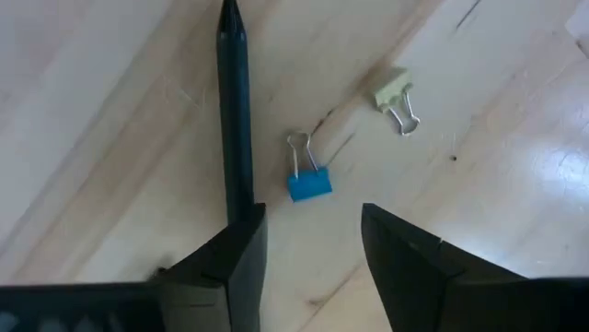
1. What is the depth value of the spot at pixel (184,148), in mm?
approximately 104 mm
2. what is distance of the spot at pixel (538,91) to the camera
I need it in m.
approximately 0.123 m
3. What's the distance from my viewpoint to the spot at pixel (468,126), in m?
approximately 0.121 m
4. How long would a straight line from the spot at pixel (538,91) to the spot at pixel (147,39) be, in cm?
approximately 15.1 cm
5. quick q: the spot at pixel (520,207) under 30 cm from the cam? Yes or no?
yes
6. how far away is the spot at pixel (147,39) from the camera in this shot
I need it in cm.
approximately 9.5 cm
